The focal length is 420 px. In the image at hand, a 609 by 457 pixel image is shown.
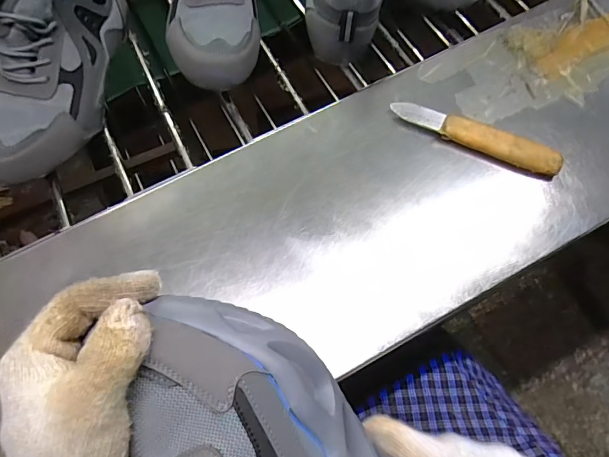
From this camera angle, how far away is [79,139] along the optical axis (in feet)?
1.460

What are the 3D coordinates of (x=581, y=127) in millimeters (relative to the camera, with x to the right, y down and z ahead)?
(273, -100, 419)

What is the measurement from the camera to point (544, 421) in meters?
0.953

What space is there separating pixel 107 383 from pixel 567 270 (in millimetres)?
1139

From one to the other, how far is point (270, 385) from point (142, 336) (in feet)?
0.251

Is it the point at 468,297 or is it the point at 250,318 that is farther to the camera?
the point at 468,297

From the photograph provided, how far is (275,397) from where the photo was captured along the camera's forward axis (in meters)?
0.243

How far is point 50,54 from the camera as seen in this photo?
0.427 m

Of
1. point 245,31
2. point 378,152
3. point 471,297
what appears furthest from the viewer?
point 245,31

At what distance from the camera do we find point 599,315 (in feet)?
3.467

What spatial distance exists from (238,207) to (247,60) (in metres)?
0.180

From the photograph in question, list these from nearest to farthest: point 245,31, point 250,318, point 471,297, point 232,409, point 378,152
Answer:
point 232,409 → point 250,318 → point 471,297 → point 378,152 → point 245,31

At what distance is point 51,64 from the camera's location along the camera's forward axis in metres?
0.429

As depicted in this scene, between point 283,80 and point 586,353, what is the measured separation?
38.55 inches

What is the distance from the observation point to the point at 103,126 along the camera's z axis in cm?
47.4

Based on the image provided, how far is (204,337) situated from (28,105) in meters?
0.335

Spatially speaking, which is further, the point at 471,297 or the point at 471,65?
the point at 471,65

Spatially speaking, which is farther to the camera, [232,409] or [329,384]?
[329,384]

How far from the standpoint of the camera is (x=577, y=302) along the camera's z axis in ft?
3.434

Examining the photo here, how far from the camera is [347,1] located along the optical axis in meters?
0.414

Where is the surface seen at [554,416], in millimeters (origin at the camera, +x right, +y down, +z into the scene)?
(566, 426, 961)

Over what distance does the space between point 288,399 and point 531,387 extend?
37.42 inches

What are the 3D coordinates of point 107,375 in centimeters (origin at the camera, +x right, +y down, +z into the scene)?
(-9.7, 7.2, 20.8)
